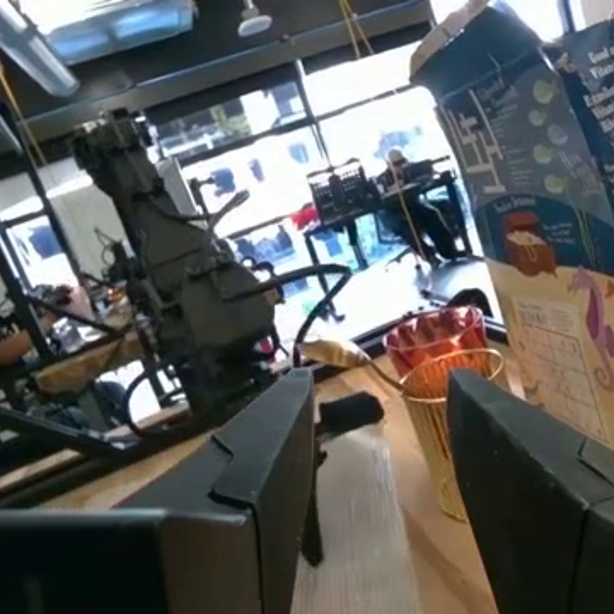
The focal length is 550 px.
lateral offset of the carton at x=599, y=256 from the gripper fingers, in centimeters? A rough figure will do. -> About 12 centimeters to the right.
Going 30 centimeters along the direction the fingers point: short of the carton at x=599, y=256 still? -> no
